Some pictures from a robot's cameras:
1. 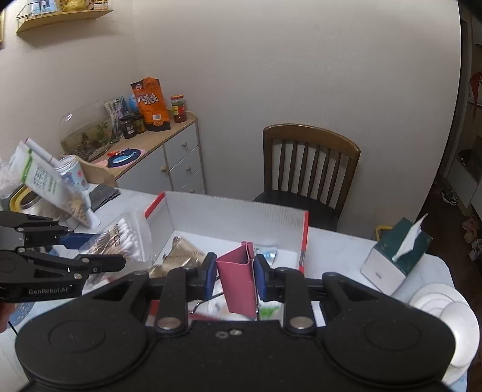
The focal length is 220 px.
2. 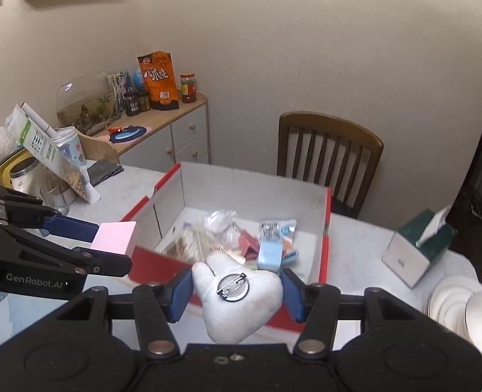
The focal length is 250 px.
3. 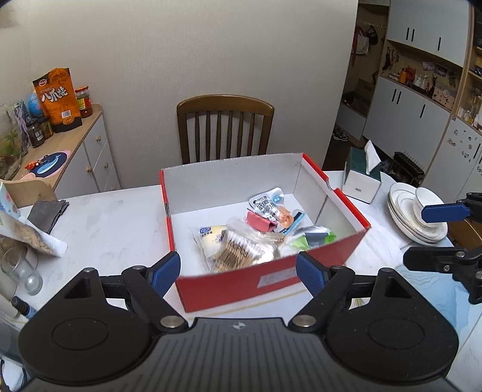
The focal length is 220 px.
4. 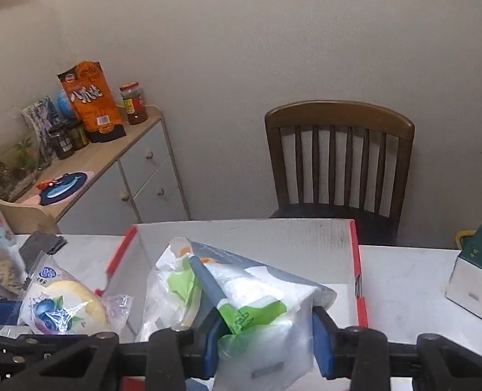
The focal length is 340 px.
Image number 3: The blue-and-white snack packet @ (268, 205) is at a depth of 44.6 cm.
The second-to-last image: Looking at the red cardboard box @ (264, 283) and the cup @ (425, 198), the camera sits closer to the red cardboard box.
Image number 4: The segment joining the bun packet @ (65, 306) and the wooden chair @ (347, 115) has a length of 93.5 cm.
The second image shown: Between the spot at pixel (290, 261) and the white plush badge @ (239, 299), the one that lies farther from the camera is the spot at pixel (290, 261).
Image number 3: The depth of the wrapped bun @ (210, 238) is 34.5 cm.
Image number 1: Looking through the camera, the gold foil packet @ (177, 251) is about 35.3 cm away.
